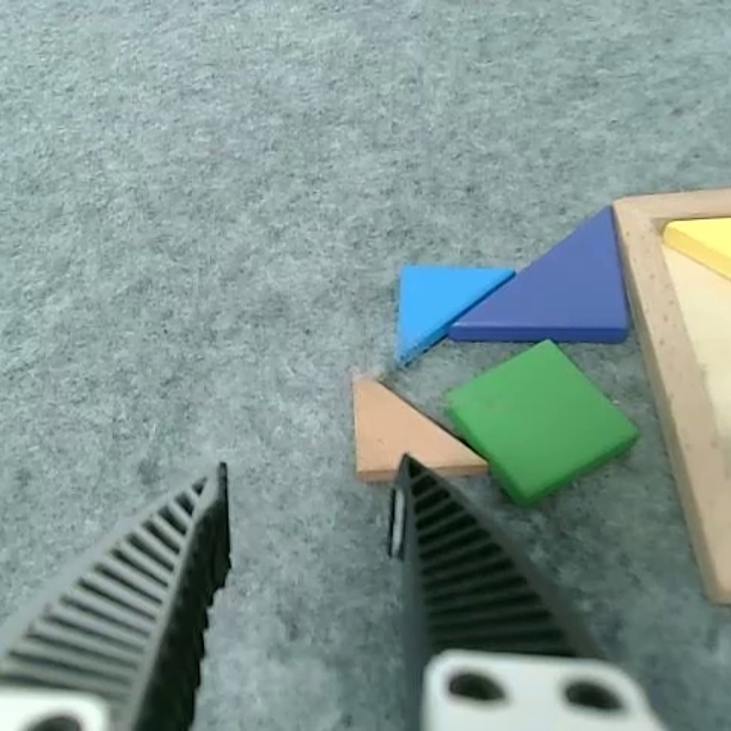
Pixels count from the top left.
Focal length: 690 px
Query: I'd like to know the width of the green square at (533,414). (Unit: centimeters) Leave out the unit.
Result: 3.3
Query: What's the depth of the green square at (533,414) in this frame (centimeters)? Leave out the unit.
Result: 17.1
